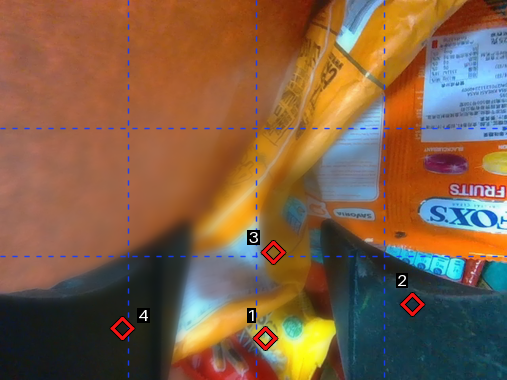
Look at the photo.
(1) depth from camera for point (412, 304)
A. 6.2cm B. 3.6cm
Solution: A
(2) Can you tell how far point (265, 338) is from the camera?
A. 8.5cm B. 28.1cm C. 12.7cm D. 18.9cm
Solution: D
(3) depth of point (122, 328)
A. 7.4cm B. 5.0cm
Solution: A
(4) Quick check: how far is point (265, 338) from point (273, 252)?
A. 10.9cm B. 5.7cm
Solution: B
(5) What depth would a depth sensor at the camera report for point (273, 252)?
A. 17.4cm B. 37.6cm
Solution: A
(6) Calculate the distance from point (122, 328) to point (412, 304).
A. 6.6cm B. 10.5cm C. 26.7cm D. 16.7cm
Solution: A
